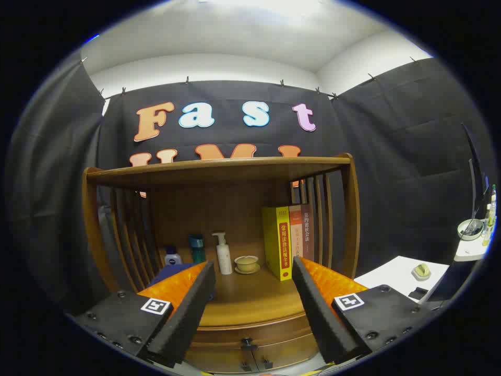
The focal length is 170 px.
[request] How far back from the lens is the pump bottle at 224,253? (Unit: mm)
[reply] Roughly 599 millimetres
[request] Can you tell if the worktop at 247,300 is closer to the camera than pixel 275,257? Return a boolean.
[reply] True
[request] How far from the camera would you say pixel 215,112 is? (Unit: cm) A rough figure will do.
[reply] Roughly 121 centimetres
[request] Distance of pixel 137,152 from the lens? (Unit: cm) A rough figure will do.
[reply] Roughly 102 centimetres
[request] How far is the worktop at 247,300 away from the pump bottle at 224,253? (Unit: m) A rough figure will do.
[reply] Roughly 0.24 metres
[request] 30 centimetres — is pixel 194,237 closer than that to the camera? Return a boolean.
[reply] False
